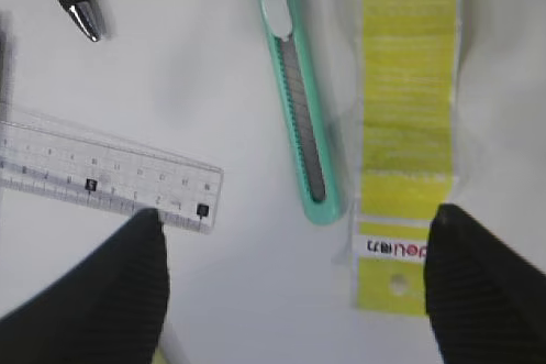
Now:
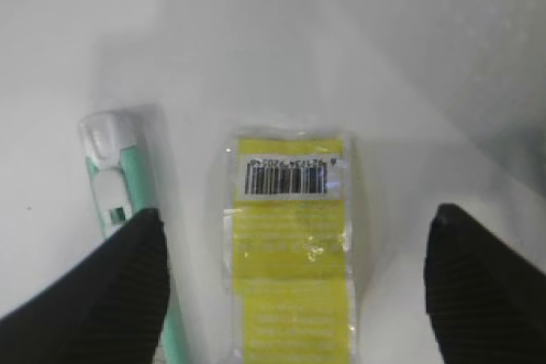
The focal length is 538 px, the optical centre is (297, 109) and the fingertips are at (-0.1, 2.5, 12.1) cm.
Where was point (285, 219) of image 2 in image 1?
out of view
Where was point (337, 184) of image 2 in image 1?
out of view
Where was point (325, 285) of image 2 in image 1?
[437, 39]
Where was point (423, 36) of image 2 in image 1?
out of view
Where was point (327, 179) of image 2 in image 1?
out of view
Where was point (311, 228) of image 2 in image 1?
out of view
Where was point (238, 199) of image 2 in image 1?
out of view
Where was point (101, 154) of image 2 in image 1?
out of view
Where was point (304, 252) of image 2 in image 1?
[421, 15]
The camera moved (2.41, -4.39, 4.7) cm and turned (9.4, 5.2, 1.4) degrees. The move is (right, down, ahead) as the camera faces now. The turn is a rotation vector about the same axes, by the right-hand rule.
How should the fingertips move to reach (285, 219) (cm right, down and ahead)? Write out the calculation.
Match in image 1: out of view, so can't triangulate
Depth ~ 15.9 cm
Right of the camera = (x - centre x) * depth / focal length = (285 - 297) * 15.9 / 538 = -0.4 cm
Down from the camera = (y - centre y) * depth / focal length = (219 - 109) * 15.9 / 538 = 3.3 cm
Offset = (right, down, depth) - fingertips = (-0.4, 3.3, 15.9) - (-0.1, 2.5, 12.1) = (-0.3, 0.8, 3.8) cm
Between the fingers? no
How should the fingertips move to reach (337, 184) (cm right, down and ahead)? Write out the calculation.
Match in image 1: out of view, so can't triangulate
Depth ~ 16.1 cm
Right of the camera = (x - centre x) * depth / focal length = (337 - 297) * 16.1 / 538 = 1.2 cm
Down from the camera = (y - centre y) * depth / focal length = (184 - 109) * 16.1 / 538 = 2.2 cm
Offset = (right, down, depth) - fingertips = (1.2, 2.2, 16.1) - (-0.1, 2.5, 12.1) = (1.3, -0.3, 4.0) cm
Between the fingers? no
